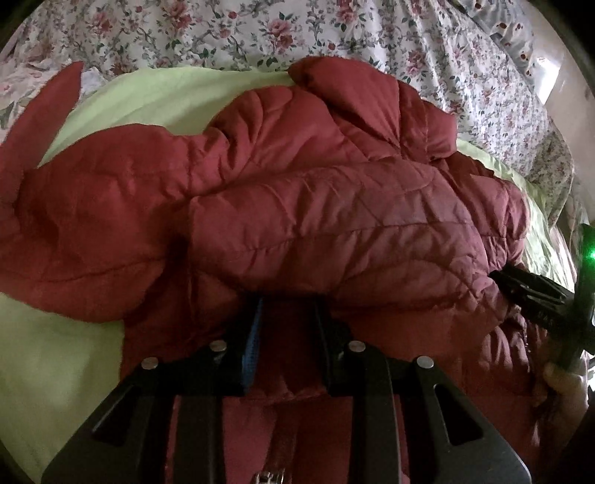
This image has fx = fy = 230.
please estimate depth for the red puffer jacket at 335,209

Around 112 mm.

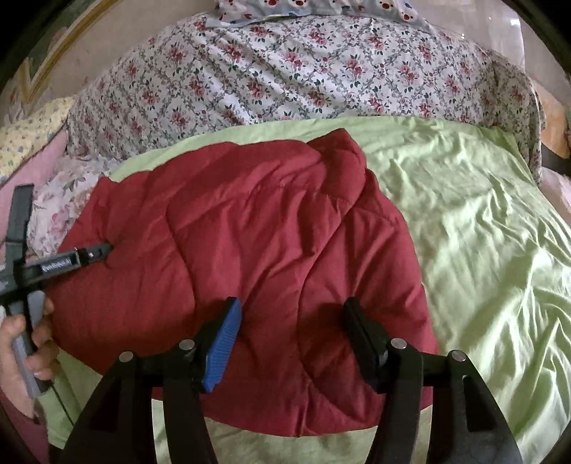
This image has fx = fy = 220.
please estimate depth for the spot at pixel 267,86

Around 409 mm.

